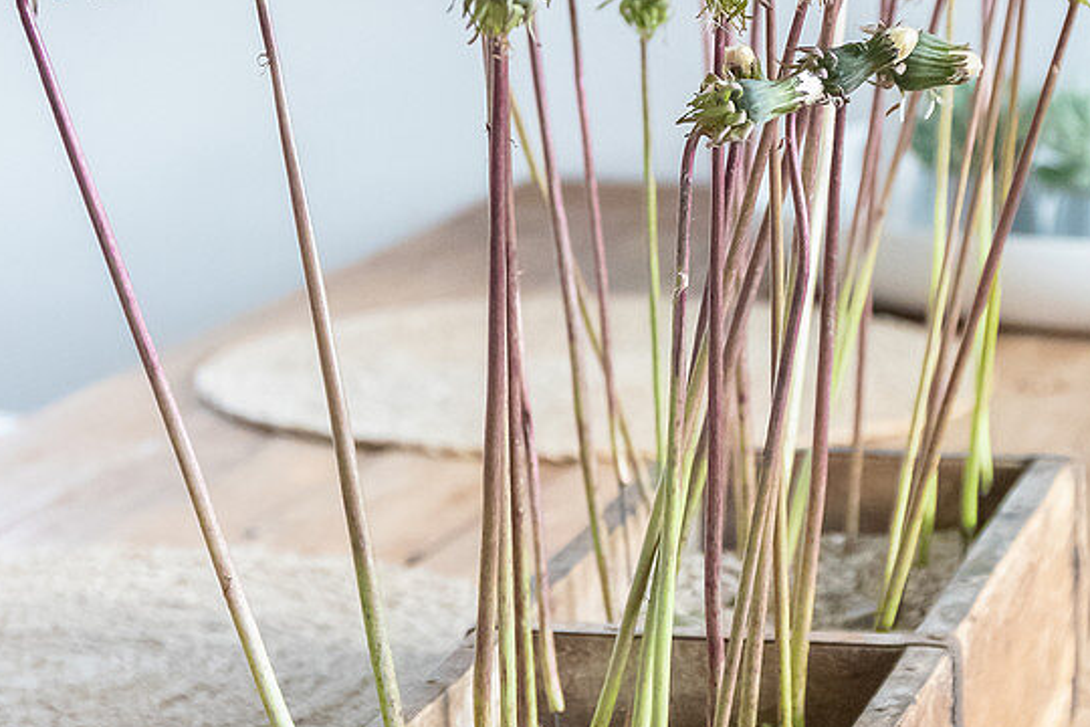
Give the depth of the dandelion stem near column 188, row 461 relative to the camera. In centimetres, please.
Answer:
It's about 86.2 centimetres away.
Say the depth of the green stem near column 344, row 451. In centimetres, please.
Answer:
Somewhere near 87.8 centimetres.
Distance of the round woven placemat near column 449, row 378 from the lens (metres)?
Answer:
Estimated at 1.904 metres.
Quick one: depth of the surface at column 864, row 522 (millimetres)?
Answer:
It's roughly 1345 millimetres from the lens.
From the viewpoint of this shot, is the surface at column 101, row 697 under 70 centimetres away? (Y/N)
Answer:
N
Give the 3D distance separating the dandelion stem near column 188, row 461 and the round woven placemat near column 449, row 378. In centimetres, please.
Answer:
104.2 centimetres
